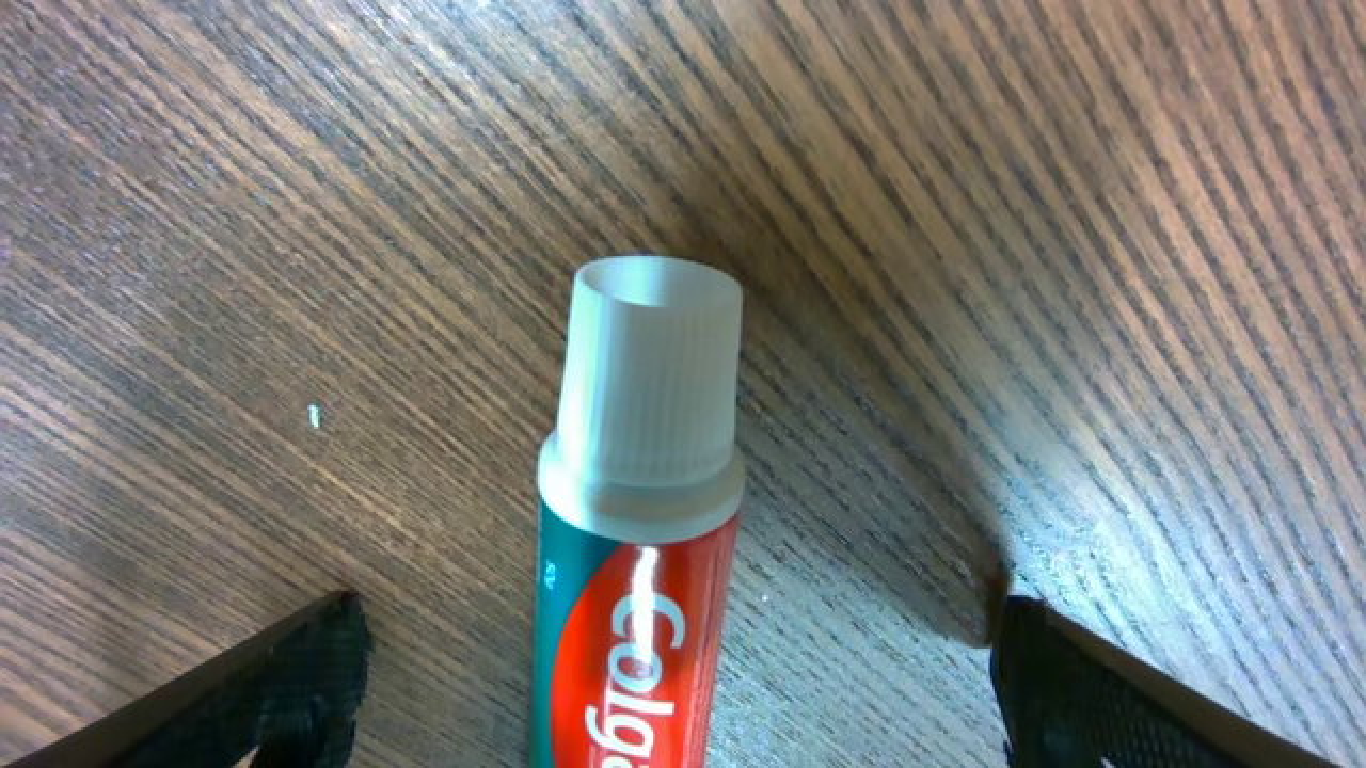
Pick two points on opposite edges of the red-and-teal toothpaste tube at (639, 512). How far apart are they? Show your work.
True span ~ 1.9 cm
Edge pixels: (542, 510), (736, 515)
Span in the image = sqrt((736 - 542)**2 + (515 - 510)**2) = 194 px
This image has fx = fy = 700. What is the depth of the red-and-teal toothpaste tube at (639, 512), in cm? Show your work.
Distance = focal length * true span / span in the image = 700 * 1.9 / 194 = 6.9 cm
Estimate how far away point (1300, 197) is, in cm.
7.7
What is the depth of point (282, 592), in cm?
9.5
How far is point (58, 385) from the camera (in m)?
0.082
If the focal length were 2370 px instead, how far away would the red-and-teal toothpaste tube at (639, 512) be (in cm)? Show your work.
Distance = focal length * true span / span in the image = 2370 * 1.9 / 194 = 23.2 cm
